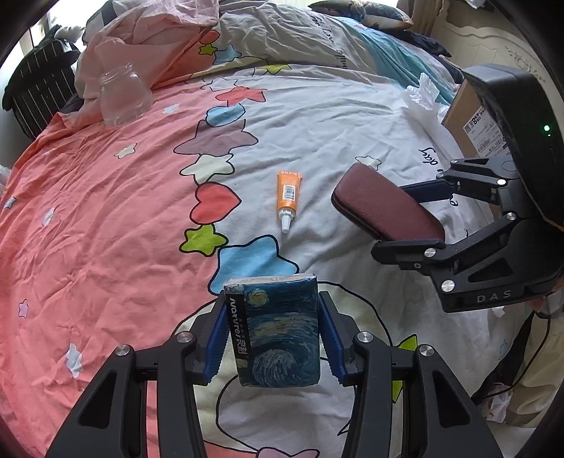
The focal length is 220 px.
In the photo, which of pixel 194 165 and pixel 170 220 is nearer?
pixel 170 220

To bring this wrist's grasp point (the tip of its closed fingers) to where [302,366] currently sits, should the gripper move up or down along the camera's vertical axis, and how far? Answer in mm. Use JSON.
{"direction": "down", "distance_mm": 29}

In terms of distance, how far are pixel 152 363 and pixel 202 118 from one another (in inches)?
11.32

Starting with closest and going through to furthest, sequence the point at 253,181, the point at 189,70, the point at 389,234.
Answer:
the point at 389,234
the point at 253,181
the point at 189,70

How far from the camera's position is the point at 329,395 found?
12.8 cm

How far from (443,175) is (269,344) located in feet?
0.605

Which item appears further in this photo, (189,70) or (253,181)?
(189,70)

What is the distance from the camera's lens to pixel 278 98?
0.936 ft

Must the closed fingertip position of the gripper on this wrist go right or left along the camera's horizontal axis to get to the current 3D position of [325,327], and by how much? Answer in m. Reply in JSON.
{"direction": "right", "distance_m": 0.024}

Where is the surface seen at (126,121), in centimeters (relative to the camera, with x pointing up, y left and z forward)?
(19.8, 24.2, 25.5)

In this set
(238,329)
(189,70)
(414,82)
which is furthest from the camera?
(414,82)

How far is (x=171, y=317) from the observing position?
0.149 meters

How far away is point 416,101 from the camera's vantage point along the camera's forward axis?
0.832ft

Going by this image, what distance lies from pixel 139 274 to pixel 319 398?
6.94 inches

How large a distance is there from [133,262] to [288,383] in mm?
159

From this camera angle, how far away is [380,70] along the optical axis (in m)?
0.392

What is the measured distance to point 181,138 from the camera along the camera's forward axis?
23.3 cm

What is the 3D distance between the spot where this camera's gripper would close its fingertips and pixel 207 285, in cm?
6.1

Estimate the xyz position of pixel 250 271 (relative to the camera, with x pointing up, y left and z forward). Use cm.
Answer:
(-2.4, 1.8, 16.8)

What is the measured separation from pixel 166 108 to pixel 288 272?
310 mm

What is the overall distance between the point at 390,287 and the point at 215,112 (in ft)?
1.003

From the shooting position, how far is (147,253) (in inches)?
6.60

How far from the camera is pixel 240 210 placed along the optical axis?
190 mm

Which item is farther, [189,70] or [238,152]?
[189,70]

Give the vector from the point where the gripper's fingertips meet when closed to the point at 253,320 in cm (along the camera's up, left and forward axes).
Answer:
(-0.3, 0.9, -3.3)

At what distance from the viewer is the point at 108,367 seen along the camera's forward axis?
0.052 meters

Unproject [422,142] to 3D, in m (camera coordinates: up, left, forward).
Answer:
(0.162, -0.243, 0.266)
